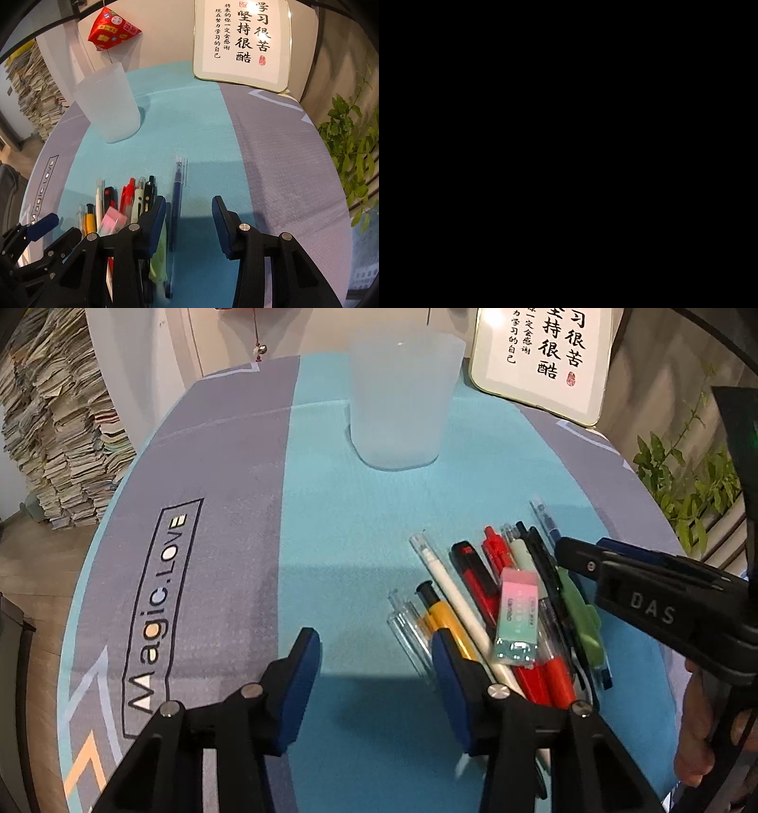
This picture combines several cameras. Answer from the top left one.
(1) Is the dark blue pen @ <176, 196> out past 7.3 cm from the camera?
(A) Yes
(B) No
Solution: (A) Yes
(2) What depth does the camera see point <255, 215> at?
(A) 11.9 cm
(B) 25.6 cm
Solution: (A) 11.9 cm
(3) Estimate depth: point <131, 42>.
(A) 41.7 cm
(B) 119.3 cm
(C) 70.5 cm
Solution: (A) 41.7 cm
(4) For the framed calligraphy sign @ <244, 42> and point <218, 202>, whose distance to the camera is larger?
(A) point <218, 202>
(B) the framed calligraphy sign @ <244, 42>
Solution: (B) the framed calligraphy sign @ <244, 42>
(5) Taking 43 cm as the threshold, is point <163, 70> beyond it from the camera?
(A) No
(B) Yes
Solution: (A) No
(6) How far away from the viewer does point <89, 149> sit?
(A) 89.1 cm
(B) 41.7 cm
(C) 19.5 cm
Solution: (C) 19.5 cm
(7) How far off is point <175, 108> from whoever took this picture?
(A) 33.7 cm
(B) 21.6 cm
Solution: (B) 21.6 cm
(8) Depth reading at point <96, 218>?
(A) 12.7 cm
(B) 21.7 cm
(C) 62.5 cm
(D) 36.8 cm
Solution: (A) 12.7 cm
